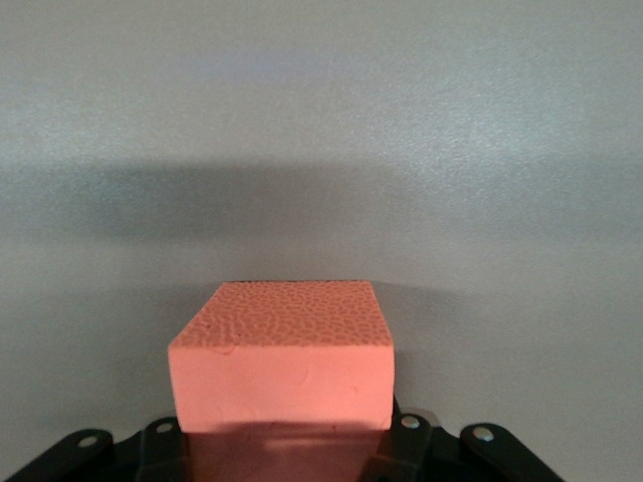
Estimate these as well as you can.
| the orange block at (280, 357) observed depth | 10.1 cm |
| the spot at (111, 441) depth from viewpoint | 10.6 cm |
| true distance the spot at (120, 456) to the orange block at (280, 357) | 5.4 cm |
